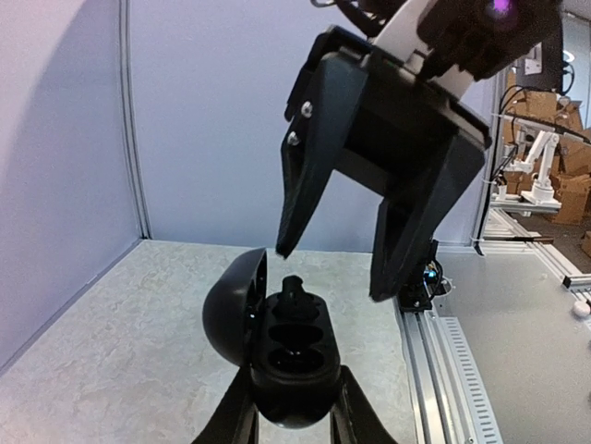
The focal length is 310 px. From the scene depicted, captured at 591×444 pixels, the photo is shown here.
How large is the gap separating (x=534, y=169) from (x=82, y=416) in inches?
65.48

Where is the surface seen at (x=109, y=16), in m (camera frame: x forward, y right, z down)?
(0.653, -0.514, -0.563)

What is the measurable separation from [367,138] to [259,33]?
70.2 centimetres

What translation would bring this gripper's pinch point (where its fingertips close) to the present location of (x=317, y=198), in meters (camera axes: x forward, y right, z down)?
(0.020, 0.008, -0.059)

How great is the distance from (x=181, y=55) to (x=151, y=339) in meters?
0.705

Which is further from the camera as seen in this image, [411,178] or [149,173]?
[149,173]

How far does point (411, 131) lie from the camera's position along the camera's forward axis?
0.433ft

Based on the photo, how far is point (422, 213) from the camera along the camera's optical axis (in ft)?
0.377

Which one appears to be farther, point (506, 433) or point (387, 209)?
point (506, 433)

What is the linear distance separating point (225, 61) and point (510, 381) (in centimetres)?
93.2

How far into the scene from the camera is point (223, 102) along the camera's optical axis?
2.562ft

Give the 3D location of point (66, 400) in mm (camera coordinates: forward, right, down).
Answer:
(353, -362, 293)

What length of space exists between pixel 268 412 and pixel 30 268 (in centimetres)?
69.8

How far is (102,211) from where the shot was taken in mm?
754

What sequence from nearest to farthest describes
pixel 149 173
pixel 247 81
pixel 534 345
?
pixel 534 345 < pixel 247 81 < pixel 149 173

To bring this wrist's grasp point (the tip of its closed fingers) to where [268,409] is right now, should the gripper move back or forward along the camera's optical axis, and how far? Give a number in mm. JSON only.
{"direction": "back", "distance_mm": 24}

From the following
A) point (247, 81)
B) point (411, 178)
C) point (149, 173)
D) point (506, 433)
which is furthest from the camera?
point (149, 173)

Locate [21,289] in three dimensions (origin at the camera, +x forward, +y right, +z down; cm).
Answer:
(46.9, -55.9, 14.9)

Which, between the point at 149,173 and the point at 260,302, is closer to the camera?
the point at 260,302

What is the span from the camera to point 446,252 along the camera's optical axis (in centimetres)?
79.7

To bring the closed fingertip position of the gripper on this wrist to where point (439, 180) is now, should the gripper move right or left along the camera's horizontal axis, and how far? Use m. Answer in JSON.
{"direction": "right", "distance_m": 0.058}

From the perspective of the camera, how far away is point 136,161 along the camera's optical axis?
0.872 metres

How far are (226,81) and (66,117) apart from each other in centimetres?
41.8

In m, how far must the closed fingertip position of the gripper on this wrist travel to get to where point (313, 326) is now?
0.019

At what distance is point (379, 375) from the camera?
444 mm

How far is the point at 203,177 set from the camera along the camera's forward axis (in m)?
0.868

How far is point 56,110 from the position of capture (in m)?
0.548
